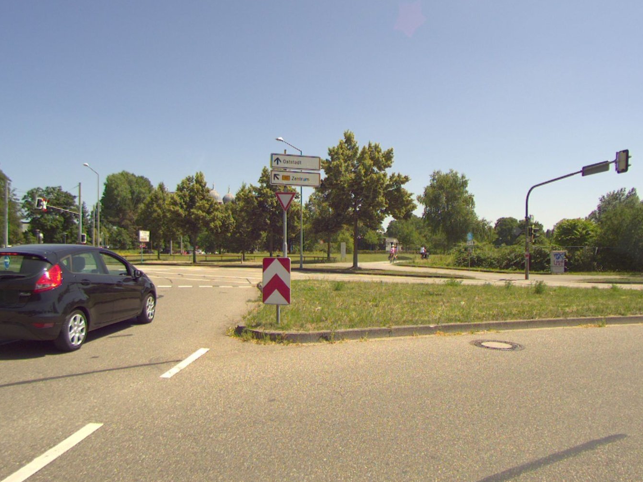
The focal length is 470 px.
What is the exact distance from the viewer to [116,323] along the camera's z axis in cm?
827

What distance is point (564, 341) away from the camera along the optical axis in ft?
25.5

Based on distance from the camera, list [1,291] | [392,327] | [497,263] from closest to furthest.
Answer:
[1,291], [392,327], [497,263]

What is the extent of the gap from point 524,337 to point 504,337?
0.31 m

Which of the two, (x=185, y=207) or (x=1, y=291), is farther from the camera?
(x=185, y=207)

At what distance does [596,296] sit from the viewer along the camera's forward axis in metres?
12.1

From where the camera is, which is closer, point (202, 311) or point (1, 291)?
point (1, 291)

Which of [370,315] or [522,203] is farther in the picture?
[522,203]

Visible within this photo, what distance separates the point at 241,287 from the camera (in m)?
15.8

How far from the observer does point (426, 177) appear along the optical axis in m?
61.4

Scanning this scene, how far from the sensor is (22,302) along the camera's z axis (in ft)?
17.8

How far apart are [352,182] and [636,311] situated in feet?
80.9

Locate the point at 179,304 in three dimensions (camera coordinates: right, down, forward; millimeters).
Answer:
(-3263, 1414, 10693)

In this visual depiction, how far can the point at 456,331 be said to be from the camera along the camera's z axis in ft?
27.0

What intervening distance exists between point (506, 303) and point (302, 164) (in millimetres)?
10213

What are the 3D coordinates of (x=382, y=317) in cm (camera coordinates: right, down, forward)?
(105, 128, 839)

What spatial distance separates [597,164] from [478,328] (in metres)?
19.0

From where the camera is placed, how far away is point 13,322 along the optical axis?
5.33 meters

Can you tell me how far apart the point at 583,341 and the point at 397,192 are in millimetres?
28992

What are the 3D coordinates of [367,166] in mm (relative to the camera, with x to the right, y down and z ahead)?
(3311, -5216, 34633)

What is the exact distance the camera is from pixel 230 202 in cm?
5516

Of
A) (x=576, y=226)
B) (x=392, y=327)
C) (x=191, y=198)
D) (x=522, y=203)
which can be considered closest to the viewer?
(x=392, y=327)

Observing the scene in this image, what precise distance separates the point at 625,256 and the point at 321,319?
3461 cm
